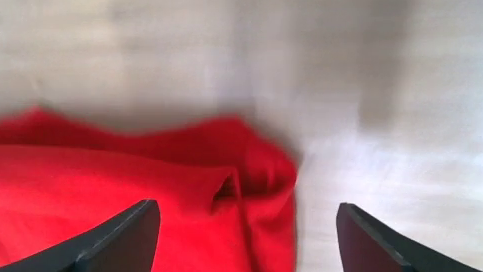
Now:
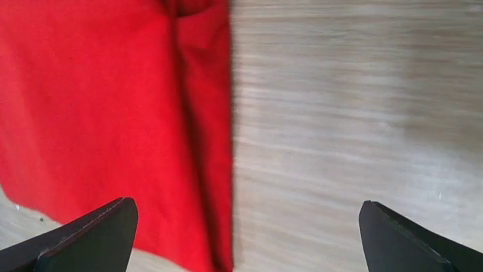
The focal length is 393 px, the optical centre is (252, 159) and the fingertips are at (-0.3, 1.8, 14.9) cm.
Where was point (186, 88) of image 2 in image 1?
[255, 253]
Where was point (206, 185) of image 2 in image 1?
out of view
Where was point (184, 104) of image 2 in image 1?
[252, 266]
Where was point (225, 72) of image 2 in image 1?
[291, 231]
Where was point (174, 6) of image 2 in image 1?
[240, 187]
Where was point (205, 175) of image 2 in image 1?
out of view
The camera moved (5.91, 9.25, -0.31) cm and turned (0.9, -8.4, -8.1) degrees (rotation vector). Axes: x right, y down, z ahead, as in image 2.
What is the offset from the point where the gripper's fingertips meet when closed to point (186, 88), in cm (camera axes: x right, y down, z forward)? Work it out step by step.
In image 1: (255, 253)
Lens distortion: small
Corrected for the turn = (255, 253) rotated by (-0.9, 8.4, 8.1) degrees = (299, 264)
Parallax in y = 264 − 88 = 176 px
Pixels from centre = 264 − 159 = 105 px
Depth = (focal length × move down − pixels from centre × move ahead) ÷ parallax = (393 × 9.25 − 105 × (-0.31)) ÷ 176 = (3635.25 − (-32.55)) ÷ 176 = 3667.8 ÷ 176 = 20.8 cm
Right of the camera = (x − centre x) × depth ÷ focal length = (186 − 252) × 20.8 ÷ 393 = -3.5 cm
Down from the camera = (y − centre y) × depth ÷ focal length = (88 − 159) × 20.8 ÷ 393 = -3.8 cm
From the fingertips = (right, down, depth) − fingertips = (-3.5, -3.8, 20.8) − (-0.3, 1.8, 14.9) = (-3.2, -5.6, 5.9) cm
Between the fingers? no
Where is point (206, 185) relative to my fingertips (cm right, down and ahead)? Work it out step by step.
In image 1: out of view, so can't triangulate
Estimated depth ≈ 23.8 cm
Right of the camera = (x − centre x) × depth ÷ focal length = (206 − 252) × 23.8 ÷ 393 = -2.8 cm
Down from the camera = (y − centre y) × depth ÷ focal length = (185 − 159) × 23.8 ÷ 393 = 1.6 cm
From the fingertips = (right, down, depth) − fingertips = (-2.8, 1.6, 23.8) − (-0.3, 1.8, 14.9) = (-2.5, -0.2, 8.9) cm
Between the fingers? no
